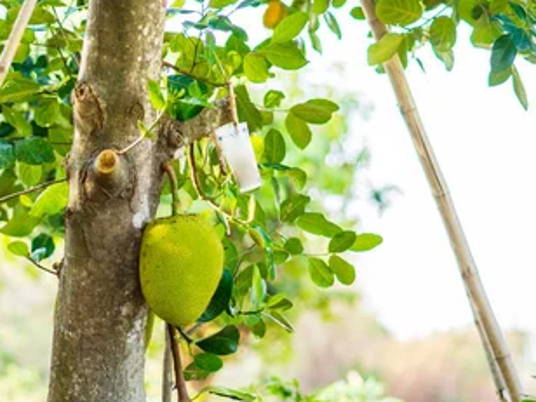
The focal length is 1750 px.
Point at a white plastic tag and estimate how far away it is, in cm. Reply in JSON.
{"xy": [239, 155], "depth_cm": 362.6}
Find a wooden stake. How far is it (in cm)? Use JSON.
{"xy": [444, 207], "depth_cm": 399.6}
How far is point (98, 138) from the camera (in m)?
3.494
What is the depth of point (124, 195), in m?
3.466
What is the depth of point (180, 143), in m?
3.576
